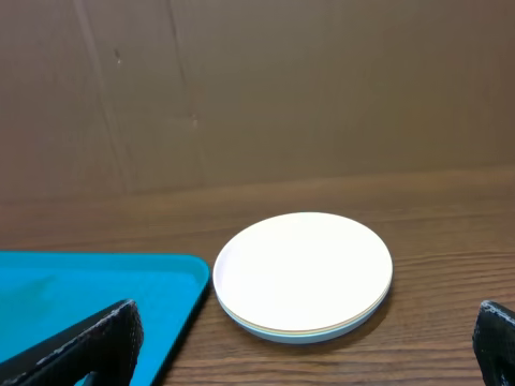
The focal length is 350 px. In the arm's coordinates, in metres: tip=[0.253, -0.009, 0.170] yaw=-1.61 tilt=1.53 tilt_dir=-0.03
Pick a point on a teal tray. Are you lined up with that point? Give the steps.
Teal tray: pixel (35, 291)
Spot straight below the gripper: below the picture
Error right in the picture ≈ -0.331 m
Error up in the picture ≈ 0.232 m
Picture right, in the arm's axes = (cos(yaw), sin(yaw)) = (cos(-1.61), sin(-1.61)) = (-0.039, -0.999)
Picture up, in the arm's axes = (-sin(yaw), cos(yaw)) = (0.999, -0.039)
Move = error right × picture right + error up × picture up = -0.331 × (-0.039, -0.999) + 0.232 × (0.999, -0.039) = (0.245, 0.322) m
New position = tip + move = (0.253, -0.009) + (0.245, 0.322) = (0.498, 0.313) m
Length of the move = √(0.245² + 0.322²) = 0.405 m
Lined up (within 0.02 m)? 0.405 ≥ 0.02, so no
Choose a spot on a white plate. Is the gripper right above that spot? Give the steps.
White plate: pixel (303, 267)
Spot straight below the gripper: below the picture
Error right in the picture ≈ -0.019 m
Error up in the picture ≈ 0.240 m
Picture right, in the arm's axes = (cos(yaw), sin(yaw)) = (cos(-1.61), sin(-1.61)) = (-0.039, -0.999)
Picture up, in the arm's axes = (-sin(yaw), cos(yaw)) = (0.999, -0.039)
Move = error right × picture right + error up × picture up = -0.019 × (-0.039, -0.999) + 0.240 × (0.999, -0.039) = (0.241, 0.010) m
New position = tip + move = (0.253, -0.009) + (0.241, 0.010) = (0.494, 0.001) m
Length of the move = √(0.241² + 0.010²) = 0.241 m
Lined up (within 0.02 m)? 0.241 ≥ 0.02, so no
